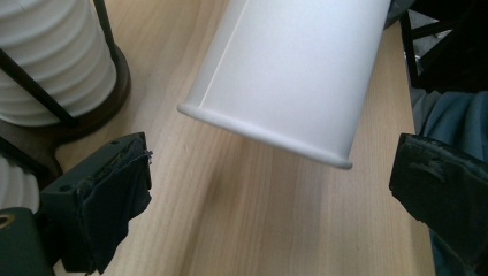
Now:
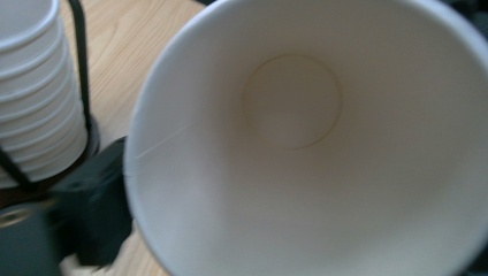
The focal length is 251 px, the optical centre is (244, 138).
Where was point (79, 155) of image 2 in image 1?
[112, 88]
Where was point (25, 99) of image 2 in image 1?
[35, 12]
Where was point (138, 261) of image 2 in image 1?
[187, 188]
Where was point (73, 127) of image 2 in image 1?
[98, 54]
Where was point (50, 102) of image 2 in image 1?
[64, 19]
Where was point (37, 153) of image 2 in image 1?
[68, 83]
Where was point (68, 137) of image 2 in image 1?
[95, 65]
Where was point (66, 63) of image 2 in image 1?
out of view
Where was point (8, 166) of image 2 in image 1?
[43, 97]
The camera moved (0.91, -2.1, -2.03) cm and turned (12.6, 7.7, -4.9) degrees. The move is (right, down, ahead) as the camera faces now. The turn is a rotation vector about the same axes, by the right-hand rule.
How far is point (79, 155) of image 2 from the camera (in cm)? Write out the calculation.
Same point in image 1: (112, 88)
Lens distortion: small
Corrected for the turn = (112, 88) rotated by (-12.6, -7.7, 4.9) degrees = (72, 129)
Disparity in y = 129 - 155 = -26 px
Pixels from centre = 129 - 138 = -9 px
Depth = (focal length * move down - pixels from centre * move ahead) / disparity = (251 * (-2.1) - (-9) * (-2.03)) / (-26) = (-527.1 - 18.27) / (-26) = -545.37 / (-26) = 21.0 cm
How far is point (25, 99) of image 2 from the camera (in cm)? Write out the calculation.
Same point in image 1: (35, 12)
Lens distortion: small
Corrected for the turn = (35, 12) rotated by (-12.6, -7.7, 4.9) degrees = (5, 46)
Disparity in y = 46 - 99 = -53 px
Pixels from centre = 46 - 138 = -92 px
Depth = (focal length * move down - pixels from centre * move ahead) / disparity = (251 * (-2.1) - (-92) * (-2.03)) / (-53) = (-527.1 - 186.76) / (-53) = -713.86 / (-53) = 13.5 cm
